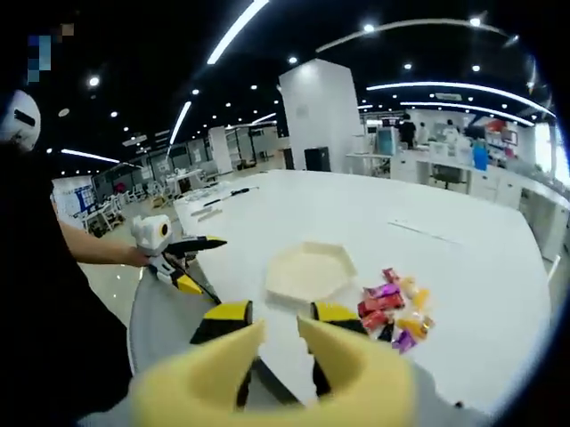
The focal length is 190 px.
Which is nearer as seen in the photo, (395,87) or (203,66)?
(203,66)

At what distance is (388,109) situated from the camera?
4.57 metres

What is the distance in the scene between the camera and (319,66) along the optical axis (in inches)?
91.48

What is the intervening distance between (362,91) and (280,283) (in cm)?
580.3

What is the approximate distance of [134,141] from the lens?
409.3cm

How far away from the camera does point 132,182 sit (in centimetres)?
487.3

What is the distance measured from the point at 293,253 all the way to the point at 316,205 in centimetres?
40.6

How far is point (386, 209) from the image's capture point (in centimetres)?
67.9

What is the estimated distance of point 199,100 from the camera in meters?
3.44

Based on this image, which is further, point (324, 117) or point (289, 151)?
point (289, 151)

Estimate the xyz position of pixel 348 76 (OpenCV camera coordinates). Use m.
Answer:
(1.332, -2.756, 2.711)

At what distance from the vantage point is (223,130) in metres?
5.12

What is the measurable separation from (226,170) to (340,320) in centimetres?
587.7

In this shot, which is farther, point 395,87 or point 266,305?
point 395,87

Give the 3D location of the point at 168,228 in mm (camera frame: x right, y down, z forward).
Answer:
(-225, 21, 329)

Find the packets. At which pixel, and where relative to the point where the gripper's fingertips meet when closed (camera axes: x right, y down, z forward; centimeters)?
[385, 303], offset (18.5, 10.7, 15.6)

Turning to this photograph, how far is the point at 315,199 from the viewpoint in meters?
0.92

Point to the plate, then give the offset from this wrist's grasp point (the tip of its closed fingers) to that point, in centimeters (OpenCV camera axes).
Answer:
(309, 269), offset (5.9, 7.2, 31.1)

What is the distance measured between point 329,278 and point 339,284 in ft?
0.10
